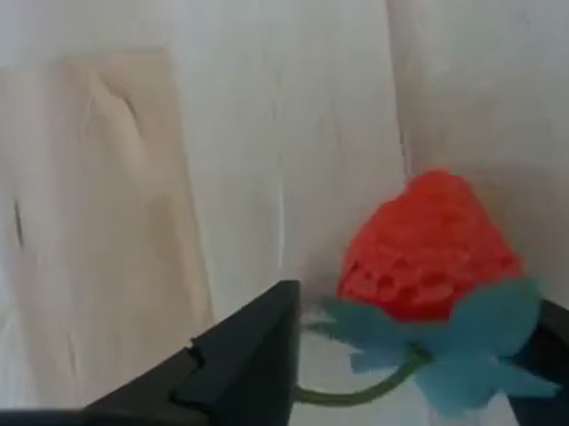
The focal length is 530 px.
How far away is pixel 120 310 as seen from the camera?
122 millimetres

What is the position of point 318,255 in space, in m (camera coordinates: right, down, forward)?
(0.008, 0.009, 0.114)

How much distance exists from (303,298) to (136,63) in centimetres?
6.1

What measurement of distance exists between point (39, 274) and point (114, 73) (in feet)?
0.157

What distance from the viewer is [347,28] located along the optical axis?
0.344ft

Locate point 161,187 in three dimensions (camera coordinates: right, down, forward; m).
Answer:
(-0.026, -0.006, 0.116)

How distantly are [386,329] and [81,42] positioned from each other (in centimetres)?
8.5

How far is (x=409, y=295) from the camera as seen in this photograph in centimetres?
8.4

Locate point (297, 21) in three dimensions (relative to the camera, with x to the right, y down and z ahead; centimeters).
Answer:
(0.3, -3.9, 10.6)

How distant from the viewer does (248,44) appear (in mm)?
109

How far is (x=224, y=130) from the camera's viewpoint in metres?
0.112

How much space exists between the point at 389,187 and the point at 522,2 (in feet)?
0.149

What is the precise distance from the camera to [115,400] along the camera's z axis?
64mm

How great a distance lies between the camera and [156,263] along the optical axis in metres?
0.119

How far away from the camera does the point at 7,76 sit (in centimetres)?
11.7

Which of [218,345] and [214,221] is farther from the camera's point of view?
[214,221]

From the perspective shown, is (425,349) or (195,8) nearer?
(425,349)

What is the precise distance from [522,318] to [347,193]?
0.044 meters

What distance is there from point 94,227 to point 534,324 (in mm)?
92

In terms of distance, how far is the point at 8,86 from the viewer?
0.118 m
